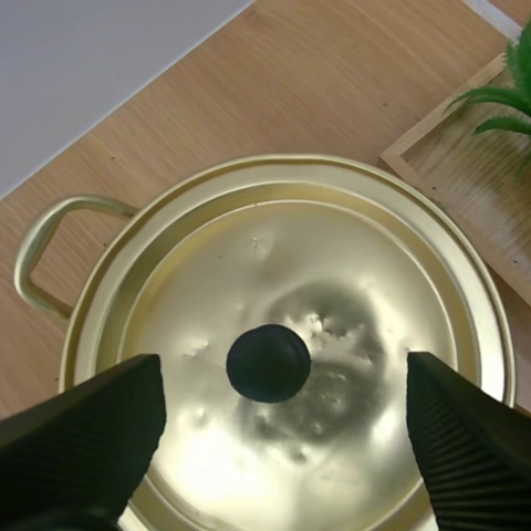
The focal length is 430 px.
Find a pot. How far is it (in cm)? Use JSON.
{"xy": [316, 246], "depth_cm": 17.3}
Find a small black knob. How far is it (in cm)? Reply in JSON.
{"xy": [268, 358], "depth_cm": 13.5}
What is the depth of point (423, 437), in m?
0.102
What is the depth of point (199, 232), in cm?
17.8
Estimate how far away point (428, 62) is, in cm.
26.8
